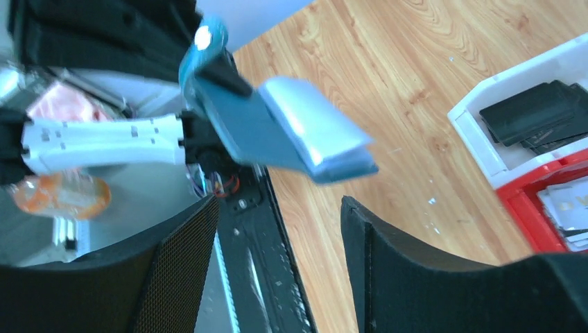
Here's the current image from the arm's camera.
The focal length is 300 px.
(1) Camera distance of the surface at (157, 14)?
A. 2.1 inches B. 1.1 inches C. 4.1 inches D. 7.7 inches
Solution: D.
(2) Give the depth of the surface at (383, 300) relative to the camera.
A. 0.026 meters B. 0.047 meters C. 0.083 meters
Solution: C.
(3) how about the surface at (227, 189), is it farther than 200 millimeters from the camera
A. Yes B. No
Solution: A.
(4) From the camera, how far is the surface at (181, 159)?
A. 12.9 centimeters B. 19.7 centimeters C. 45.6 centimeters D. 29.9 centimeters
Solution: C.
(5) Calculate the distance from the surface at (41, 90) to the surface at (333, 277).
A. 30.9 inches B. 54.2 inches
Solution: A.
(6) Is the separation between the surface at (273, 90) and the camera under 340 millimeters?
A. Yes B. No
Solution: A.
